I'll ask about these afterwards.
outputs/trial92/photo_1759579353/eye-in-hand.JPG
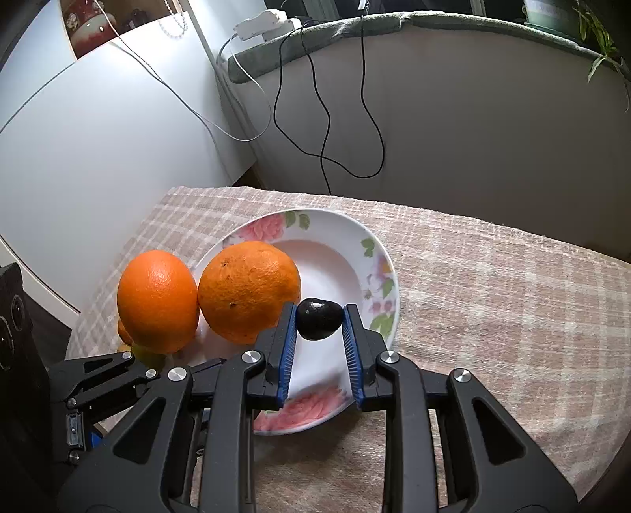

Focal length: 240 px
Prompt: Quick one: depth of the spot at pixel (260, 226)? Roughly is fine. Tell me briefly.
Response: It's 22 cm away.

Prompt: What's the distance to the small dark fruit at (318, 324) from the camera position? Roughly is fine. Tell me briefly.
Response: Somewhere near 11 cm.

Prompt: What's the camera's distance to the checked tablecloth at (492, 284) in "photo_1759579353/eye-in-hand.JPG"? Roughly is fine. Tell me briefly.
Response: It's roughly 15 cm from the lens.

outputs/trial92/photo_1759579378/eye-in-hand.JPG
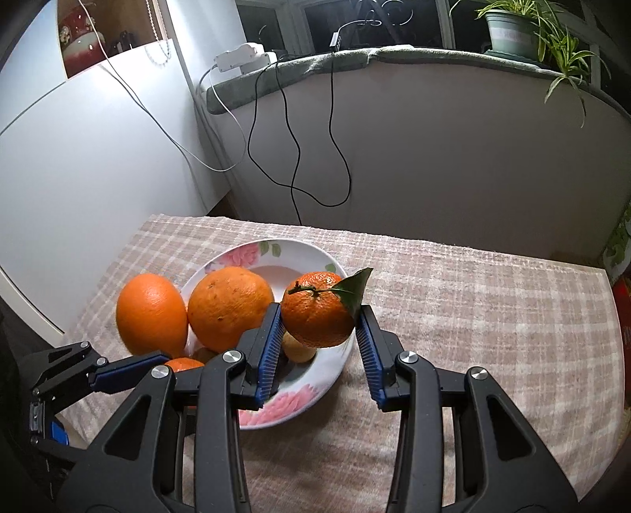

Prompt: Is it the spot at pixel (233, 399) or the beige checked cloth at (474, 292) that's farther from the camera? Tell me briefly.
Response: The beige checked cloth at (474, 292) is further away.

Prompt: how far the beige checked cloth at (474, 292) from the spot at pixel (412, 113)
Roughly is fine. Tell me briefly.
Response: That's roughly 35 cm.

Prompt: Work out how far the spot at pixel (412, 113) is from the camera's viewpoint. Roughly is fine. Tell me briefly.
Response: Roughly 38 cm from the viewpoint.

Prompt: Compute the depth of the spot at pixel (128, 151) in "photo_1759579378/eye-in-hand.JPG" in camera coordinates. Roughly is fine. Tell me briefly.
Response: Maybe 38 cm.

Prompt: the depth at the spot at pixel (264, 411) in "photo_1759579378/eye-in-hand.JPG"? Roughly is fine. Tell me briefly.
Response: Maybe 13 cm.

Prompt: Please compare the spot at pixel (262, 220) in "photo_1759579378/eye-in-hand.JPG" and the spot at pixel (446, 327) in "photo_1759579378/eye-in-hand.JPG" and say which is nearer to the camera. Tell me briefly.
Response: I'd say the spot at pixel (446, 327) in "photo_1759579378/eye-in-hand.JPG".

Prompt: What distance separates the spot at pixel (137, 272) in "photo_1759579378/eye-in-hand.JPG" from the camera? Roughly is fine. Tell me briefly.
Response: Around 31 cm.

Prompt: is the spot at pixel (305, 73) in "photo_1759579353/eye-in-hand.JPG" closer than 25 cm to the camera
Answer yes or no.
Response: no

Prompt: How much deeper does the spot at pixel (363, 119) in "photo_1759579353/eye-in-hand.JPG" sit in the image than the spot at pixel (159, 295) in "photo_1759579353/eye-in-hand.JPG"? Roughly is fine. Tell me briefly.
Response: 31 cm behind.

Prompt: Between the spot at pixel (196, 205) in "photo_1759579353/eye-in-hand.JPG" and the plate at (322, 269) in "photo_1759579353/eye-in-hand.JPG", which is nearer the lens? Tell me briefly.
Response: Closer: the plate at (322, 269) in "photo_1759579353/eye-in-hand.JPG"

